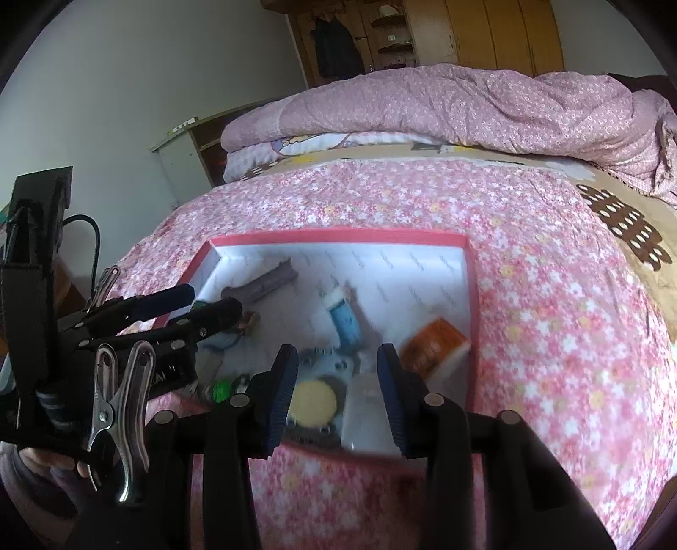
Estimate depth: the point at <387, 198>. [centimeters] 34.9 centimeters
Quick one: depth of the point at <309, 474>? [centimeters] 13.7 centimeters
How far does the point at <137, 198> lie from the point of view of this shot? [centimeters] 113.0 centimeters
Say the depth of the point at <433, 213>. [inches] 11.2 inches
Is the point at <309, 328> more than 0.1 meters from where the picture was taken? yes
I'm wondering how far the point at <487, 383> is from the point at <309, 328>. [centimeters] 14.1 centimeters
